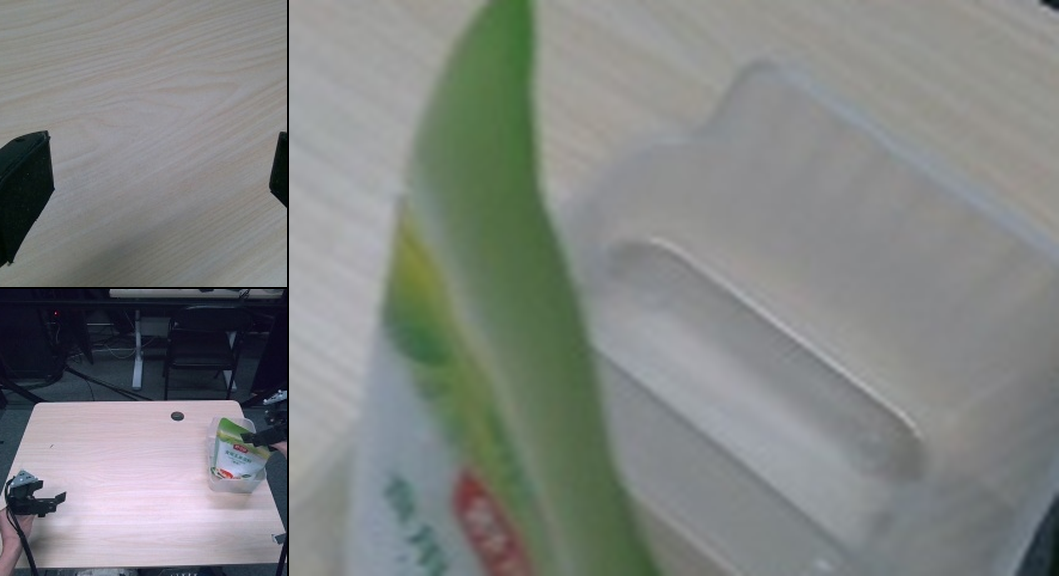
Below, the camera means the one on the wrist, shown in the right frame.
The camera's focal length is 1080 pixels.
Prompt: camera to the bin at (852, 384) distance pls
(in mm) Answer in JSON.
Response: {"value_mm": 366}

Prompt: Tell me which of pixel (634, 449) and pixel (1021, 86) is more distant from the lens. Answer in JSON.
Response: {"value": "pixel (1021, 86)"}

Prompt: Can you tell how far pixel (842, 186) is from the camera in mm? Answer in JSON.
Response: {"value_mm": 324}

Prompt: I'd like the distance from the camera to pixel (311, 434). (in mm) Answer in JSON.
Response: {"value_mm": 321}

Prompt: For this image, is pixel (907, 151) less than 700mm away from the camera? Answer in JSON.
Response: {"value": true}

Prompt: For this image, determine the depth of pixel (951, 195). (in mm) Answer in JSON.
Response: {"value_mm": 304}

Prompt: Tell me the distance from the viewpoint to pixel (296, 519). (in mm) Answer in JSON.
Response: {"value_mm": 301}

Prompt: Q: distance between pixel (1021, 86) and the bin at (852, 384) in mm? Answer in JSON.
Response: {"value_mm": 154}

